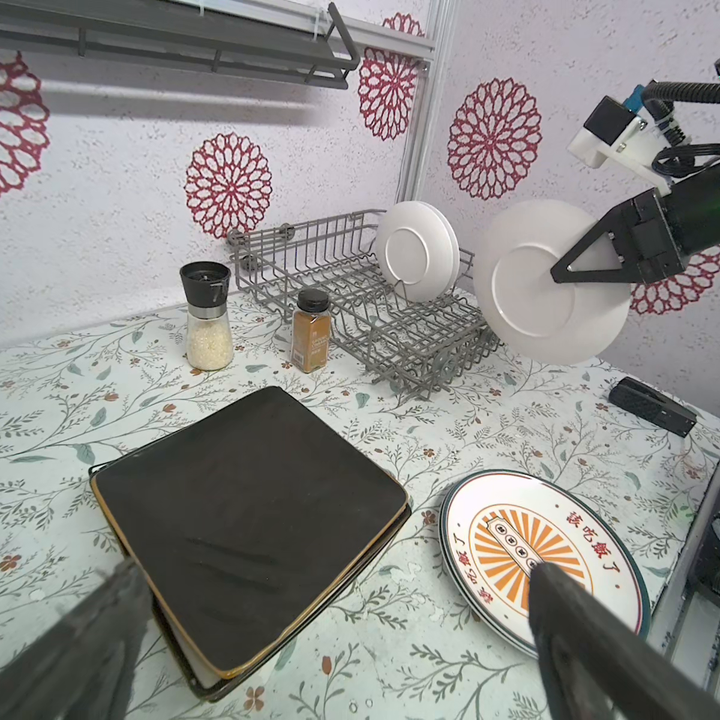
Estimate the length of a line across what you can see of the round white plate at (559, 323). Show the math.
True size: about 17.4 cm
Edge pixels: (507, 208), (587, 358)
Size in pixels = sqrt((587 - 507)^2 + (358 - 208)^2) = 170 px
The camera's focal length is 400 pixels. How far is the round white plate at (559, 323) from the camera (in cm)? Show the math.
Depth = focal length * true size / size in pixels = 400 * 17.4 / 170 = 40.9 cm
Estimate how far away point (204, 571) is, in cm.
29.2
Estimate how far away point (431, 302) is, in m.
0.818
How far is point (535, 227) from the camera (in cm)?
42.0
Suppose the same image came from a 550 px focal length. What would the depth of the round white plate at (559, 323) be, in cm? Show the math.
Depth = focal length * true size / size in pixels = 550 * 17.4 / 170 = 56.3 cm
